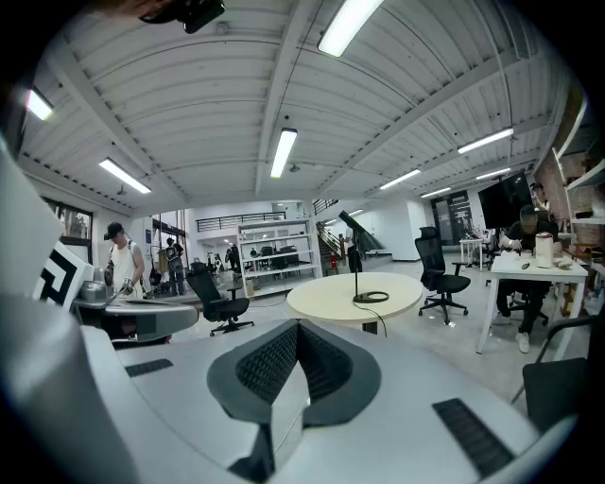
1. What's the distance to the surface at (355, 160) from the camera position?
2.68 m
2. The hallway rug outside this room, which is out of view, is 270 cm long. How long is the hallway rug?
The hallway rug is 270 cm long.
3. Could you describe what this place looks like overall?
It is a bright, open workspace with a white ribbed ceiling, long strip lights and a shiny floor. Pale tables, black office chairs and a white shelving unit are spread around, and a few people are busy at the sides and in the back. Part of a gripper with dark, textured fingers fills the foreground.
4. Report the depth value at the lamp at (352, 225).
0.77 m
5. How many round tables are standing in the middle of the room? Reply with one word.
One
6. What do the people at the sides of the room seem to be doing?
Working at tables
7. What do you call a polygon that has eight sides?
An octagon
